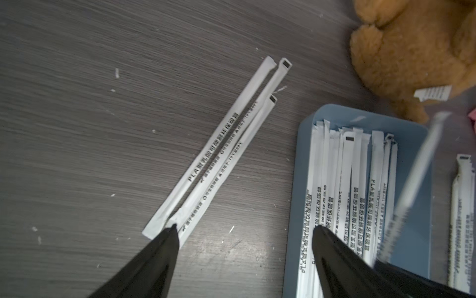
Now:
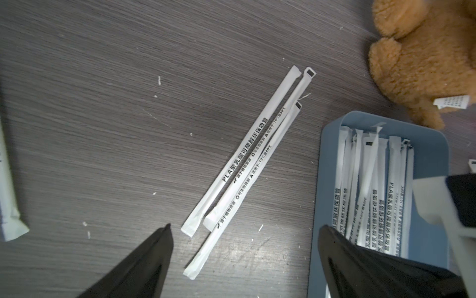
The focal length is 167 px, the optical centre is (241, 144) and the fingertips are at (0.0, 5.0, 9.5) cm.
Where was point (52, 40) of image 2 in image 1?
out of view
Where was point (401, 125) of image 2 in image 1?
[383, 119]
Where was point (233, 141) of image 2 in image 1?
[201, 137]
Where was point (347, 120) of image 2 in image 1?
[323, 114]
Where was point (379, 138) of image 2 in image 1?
[362, 133]
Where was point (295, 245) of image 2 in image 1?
[269, 246]
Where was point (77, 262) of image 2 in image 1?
[27, 269]
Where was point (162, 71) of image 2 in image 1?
[120, 63]
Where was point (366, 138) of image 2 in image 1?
[346, 133]
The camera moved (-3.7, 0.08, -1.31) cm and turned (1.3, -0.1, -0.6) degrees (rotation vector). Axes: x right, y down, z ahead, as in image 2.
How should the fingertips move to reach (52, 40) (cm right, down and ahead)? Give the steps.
In image 1: out of view, so can't triangulate
Depth by eye: about 17.4 cm
Right of the camera: about -19.9 cm
Down from the camera: about -10.2 cm
Offset = (right, down, depth) - fingertips = (-19.9, -10.2, 17.4) - (0.0, 5.0, 9.5) = (-19.9, -15.2, 7.9) cm
Between the fingers? no
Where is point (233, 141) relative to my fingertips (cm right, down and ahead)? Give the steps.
In image 1: (201, 137)
Lens distortion: small
With the camera's turn undone = (201, 137) rotated by (-1.3, 0.1, 0.6) degrees = (201, 140)
Shift in x = 201 - 233 = -32 px
Pixels from centre = 201 - 241 = -40 px
Depth = (focal length * move right - pixels from centre * move ahead) / shift = (167 * (-3.7) - (-40) * (-1.31)) / (-32) = (-617.9 - 52.4) / (-32) = -670.3 / (-32) = 20.9 cm
Right of the camera = (x - centre x) * depth / focal length = (233 - 241) * 20.9 / 167 = -1.0 cm
Down from the camera = (y - centre y) * depth / focal length = (141 - 144) * 20.9 / 167 = -0.4 cm
Offset = (right, down, depth) - fingertips = (-1.0, -0.4, 20.9) - (0.0, 5.0, 9.5) = (-1.0, -5.4, 11.4) cm
Between the fingers? no
